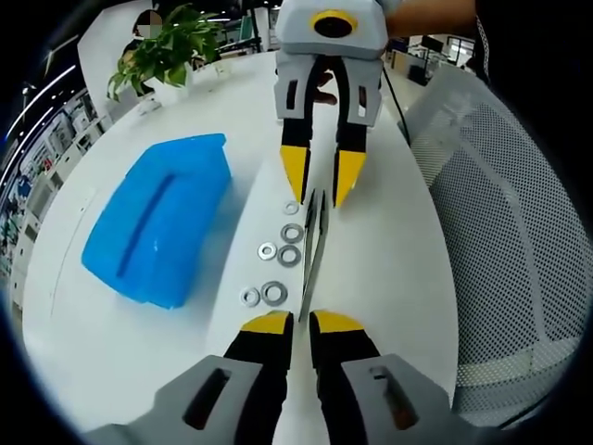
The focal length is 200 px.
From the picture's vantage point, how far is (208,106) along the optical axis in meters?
0.369

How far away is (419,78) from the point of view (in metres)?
3.046

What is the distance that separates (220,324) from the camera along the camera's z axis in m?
0.122

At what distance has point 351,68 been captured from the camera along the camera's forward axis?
109 mm

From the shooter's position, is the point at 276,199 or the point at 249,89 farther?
the point at 249,89

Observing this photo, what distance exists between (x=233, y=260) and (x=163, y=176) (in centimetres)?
16.4

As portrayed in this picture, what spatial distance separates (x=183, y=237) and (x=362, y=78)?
0.182 meters

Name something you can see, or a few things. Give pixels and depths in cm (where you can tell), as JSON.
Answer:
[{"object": "mesh chair", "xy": [519, 233]}, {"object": "washers", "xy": [289, 255], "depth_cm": 15.4}]

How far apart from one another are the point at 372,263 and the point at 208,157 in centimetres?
19.1

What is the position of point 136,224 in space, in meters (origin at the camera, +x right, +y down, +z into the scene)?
(-0.190, 0.001, 0.168)

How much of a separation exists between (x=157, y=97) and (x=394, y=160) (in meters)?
0.736

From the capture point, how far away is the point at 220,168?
17.8 cm

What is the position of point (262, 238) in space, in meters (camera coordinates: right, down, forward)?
(-0.032, 0.013, 0.163)

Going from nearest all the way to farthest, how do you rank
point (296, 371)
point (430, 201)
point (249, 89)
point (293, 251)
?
1. point (296, 371)
2. point (293, 251)
3. point (430, 201)
4. point (249, 89)

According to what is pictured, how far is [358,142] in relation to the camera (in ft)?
0.429

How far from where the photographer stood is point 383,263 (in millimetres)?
147

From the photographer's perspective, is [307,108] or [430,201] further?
[430,201]

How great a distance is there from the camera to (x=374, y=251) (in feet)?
0.502
